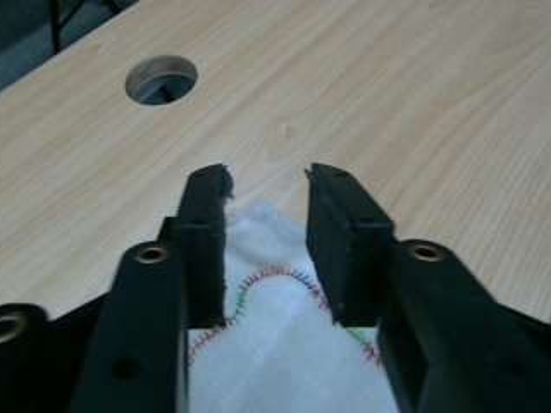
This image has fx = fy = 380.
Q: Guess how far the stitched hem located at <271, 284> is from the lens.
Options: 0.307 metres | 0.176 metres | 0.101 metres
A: 0.176 metres
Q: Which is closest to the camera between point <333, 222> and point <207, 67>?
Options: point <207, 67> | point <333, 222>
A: point <333, 222>
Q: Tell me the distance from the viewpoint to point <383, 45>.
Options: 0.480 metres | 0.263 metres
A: 0.263 metres
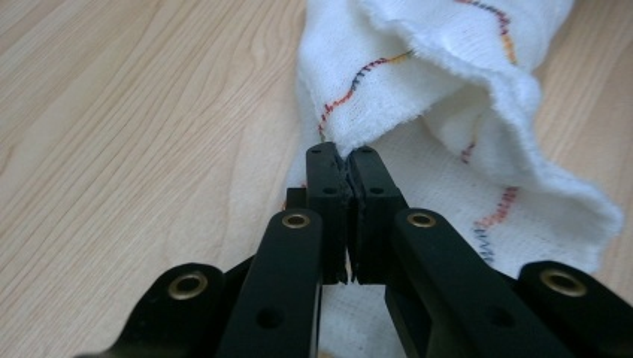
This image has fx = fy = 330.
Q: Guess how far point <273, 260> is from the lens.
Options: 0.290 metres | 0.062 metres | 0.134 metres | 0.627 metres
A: 0.062 metres
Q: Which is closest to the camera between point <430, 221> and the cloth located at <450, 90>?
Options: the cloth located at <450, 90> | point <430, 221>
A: point <430, 221>
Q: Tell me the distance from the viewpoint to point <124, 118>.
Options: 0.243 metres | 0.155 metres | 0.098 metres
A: 0.155 metres
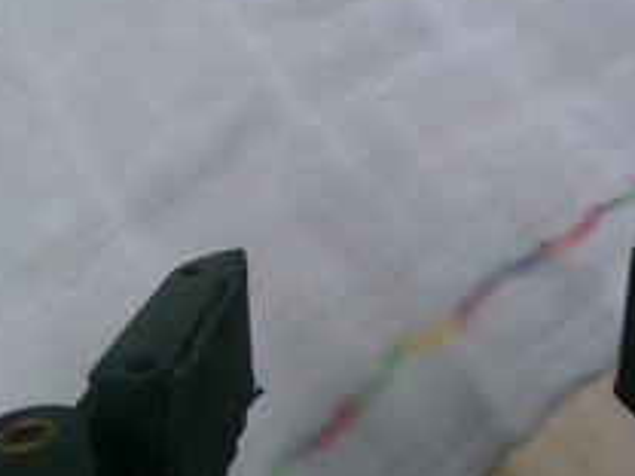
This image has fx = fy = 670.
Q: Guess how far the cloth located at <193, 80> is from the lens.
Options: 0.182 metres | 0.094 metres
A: 0.182 metres
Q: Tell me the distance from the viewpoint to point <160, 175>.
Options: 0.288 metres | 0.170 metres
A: 0.170 metres
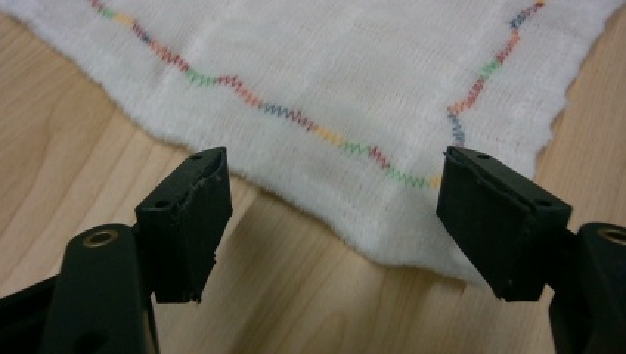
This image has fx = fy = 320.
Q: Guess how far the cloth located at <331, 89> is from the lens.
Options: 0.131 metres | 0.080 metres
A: 0.131 metres
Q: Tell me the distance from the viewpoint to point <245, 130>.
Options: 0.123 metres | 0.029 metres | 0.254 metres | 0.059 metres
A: 0.123 metres
